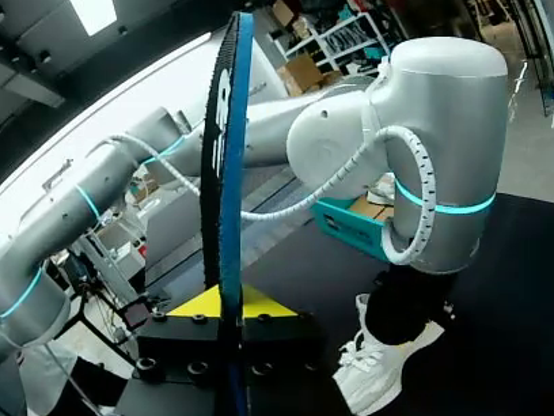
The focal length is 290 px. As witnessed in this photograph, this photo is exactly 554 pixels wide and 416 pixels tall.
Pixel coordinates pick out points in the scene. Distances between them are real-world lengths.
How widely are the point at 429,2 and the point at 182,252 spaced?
5.426 metres

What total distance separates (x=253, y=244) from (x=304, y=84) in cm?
215.3

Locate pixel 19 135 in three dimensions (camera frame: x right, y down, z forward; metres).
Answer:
(-4.394, -1.168, 3.308)

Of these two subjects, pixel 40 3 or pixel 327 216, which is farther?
pixel 40 3

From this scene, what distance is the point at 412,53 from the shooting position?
0.160 m

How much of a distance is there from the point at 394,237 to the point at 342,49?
4.002 metres

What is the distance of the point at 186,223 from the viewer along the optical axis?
1.810 meters

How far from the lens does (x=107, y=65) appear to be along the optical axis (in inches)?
146.21

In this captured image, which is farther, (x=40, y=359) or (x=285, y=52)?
(x=285, y=52)

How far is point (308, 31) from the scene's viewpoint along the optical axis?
387.7 centimetres

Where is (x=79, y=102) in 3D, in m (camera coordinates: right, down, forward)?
(-3.253, -1.722, 3.678)

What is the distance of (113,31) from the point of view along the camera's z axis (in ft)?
10.971

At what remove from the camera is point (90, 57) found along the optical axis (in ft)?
11.622

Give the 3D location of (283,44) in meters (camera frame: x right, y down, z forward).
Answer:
(0.198, -2.951, 4.594)

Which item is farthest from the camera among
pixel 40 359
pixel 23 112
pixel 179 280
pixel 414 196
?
pixel 23 112

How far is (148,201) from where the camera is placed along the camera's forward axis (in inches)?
166.19

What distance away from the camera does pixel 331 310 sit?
64.3cm

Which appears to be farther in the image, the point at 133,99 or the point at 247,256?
the point at 133,99

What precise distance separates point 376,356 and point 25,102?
18.121 ft

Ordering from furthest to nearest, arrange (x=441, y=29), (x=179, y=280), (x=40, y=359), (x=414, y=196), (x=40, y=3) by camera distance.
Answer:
(x=441, y=29) > (x=40, y=3) > (x=179, y=280) > (x=40, y=359) > (x=414, y=196)

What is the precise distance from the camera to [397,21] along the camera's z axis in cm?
253.2

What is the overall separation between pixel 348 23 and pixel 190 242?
3.225m

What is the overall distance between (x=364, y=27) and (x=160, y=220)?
3152 mm
